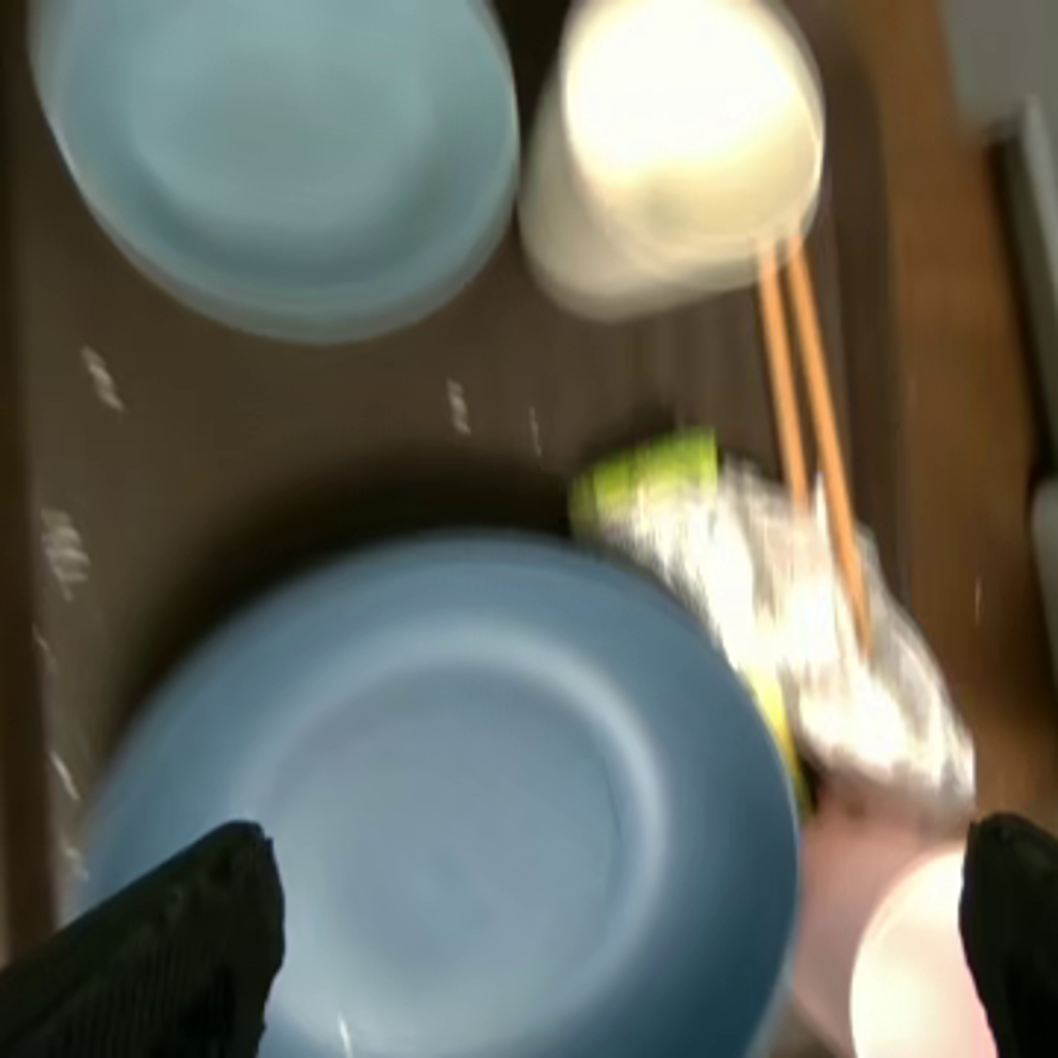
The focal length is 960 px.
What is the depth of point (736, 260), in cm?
25.3
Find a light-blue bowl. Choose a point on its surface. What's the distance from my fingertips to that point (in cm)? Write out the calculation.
Where the fingertips would meet: pixel (602, 868), depth ≈ 9.5 cm
Light-blue bowl: pixel (289, 130), depth ≈ 29.0 cm
Ahead = object depth − fingertip depth = 29.0 − 9.5 = 19.5 cm
Right of the fingertips ≈ -9.7 cm
Down from the fingertips ≈ -15.6 cm
Straight-line distance = √(ahead² + right² + down²) = √(19.5² + (-9.7)² + (-15.6)²) = 26.8 cm
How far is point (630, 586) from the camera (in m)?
0.304
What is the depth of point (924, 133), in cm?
38.1
